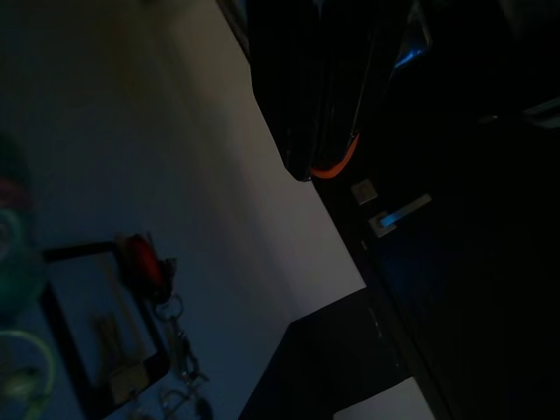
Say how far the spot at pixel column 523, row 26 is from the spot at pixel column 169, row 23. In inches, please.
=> 39.0in
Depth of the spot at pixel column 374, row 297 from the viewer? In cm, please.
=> 85.9cm
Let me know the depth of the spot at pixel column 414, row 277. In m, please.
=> 0.847m
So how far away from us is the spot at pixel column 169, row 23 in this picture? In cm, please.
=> 95.2cm
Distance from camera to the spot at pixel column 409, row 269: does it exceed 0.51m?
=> Yes
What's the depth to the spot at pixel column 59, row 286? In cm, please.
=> 21.9cm
